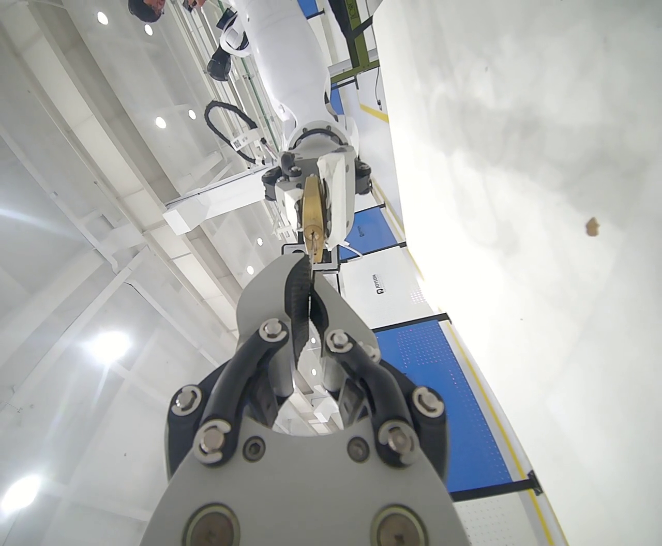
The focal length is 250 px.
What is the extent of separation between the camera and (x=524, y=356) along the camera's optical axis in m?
0.284

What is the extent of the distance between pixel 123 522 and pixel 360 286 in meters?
3.550

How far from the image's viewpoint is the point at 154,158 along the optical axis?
3.516m

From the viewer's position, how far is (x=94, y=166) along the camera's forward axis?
2.759 meters

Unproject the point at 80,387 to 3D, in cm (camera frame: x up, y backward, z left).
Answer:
(-103.2, -214.4, 215.4)

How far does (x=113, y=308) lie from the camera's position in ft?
8.455

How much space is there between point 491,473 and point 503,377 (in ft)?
6.239

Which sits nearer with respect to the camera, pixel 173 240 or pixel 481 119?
pixel 481 119

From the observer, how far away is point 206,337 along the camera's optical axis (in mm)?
3850

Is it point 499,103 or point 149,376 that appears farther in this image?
point 149,376

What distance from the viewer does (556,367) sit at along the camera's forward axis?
0.229 m

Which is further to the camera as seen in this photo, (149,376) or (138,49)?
(138,49)

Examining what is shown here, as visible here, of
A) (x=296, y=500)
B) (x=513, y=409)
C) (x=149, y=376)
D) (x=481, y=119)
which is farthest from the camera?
(x=149, y=376)

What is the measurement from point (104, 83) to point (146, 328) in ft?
10.329

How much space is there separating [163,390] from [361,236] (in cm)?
349.2

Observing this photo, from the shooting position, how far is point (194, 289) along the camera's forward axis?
387.5 centimetres

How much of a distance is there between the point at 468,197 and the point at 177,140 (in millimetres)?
4839

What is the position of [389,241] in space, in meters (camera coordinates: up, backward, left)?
(0.523, -3.725, -1.157)

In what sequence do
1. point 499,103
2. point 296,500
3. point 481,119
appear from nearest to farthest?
1. point 296,500
2. point 499,103
3. point 481,119

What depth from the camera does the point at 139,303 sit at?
2881mm

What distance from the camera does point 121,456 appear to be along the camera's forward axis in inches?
90.96

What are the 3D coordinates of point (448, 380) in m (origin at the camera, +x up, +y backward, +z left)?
(-0.898, -2.070, -1.162)

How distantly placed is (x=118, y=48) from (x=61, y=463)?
15.916ft
